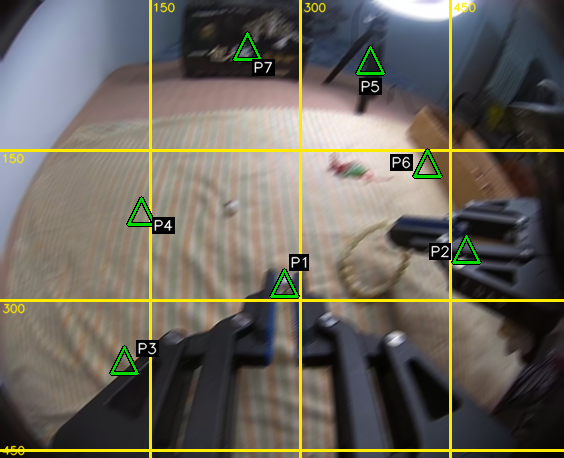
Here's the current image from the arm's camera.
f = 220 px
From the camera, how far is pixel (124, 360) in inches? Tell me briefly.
Somewhere near 3.8in.

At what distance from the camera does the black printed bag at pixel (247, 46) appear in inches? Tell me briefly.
11.3in.

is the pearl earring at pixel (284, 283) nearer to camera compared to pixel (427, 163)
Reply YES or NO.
YES.

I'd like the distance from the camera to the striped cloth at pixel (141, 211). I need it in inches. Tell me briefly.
Looks like 6.2in.

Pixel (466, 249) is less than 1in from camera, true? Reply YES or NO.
NO.

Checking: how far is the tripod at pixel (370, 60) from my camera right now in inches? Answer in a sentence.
I'd estimate 10.7in.

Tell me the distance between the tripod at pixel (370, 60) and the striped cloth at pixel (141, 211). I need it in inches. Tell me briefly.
Just about 15.7in.

